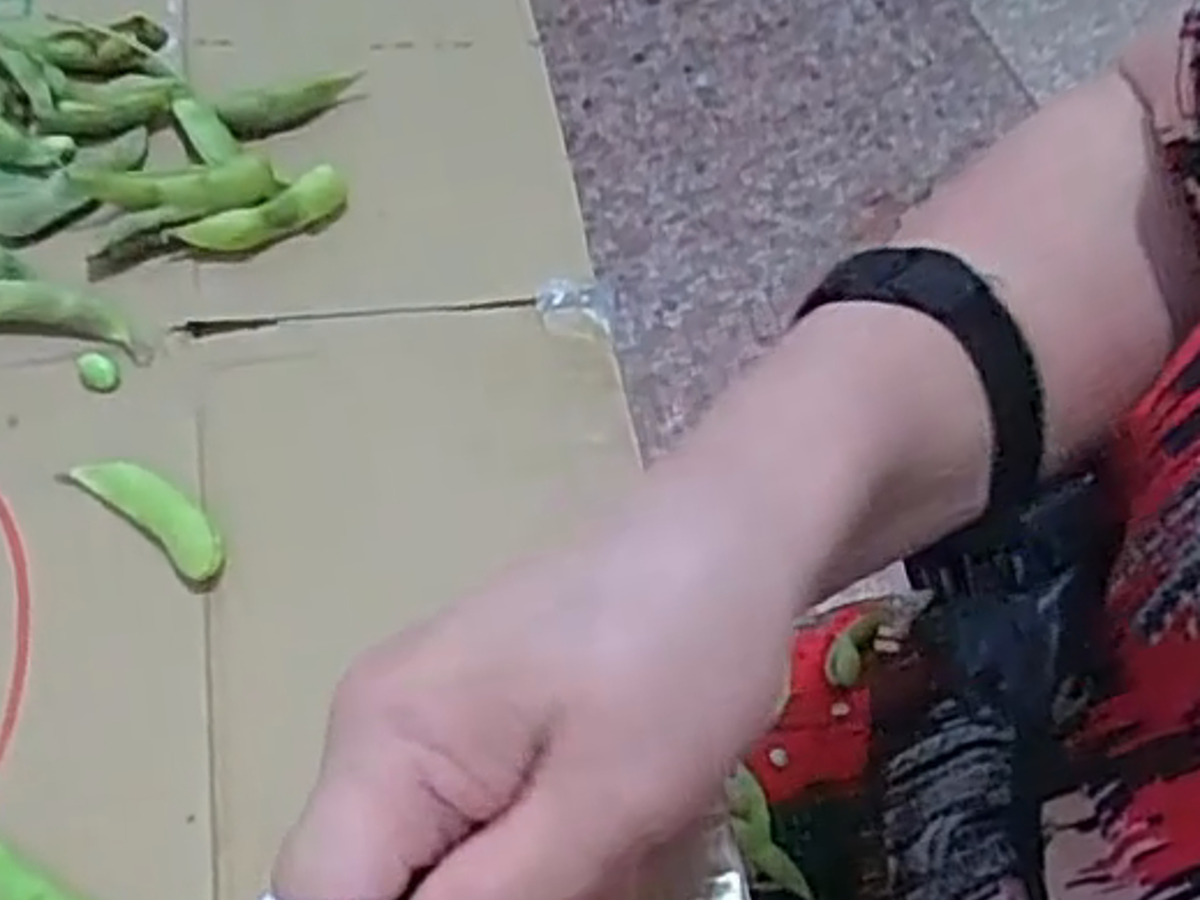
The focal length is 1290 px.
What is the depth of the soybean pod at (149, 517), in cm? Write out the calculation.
Edge pixels: (76, 465), (216, 583)
Real size ~ 4.7 cm
Size in the image = sqrt((216 - 76)**2 + (583 - 465)**2) = 183 px
Depth = focal length * real size / size in the image = 1290 * 4.7 / 183 = 33.1 cm
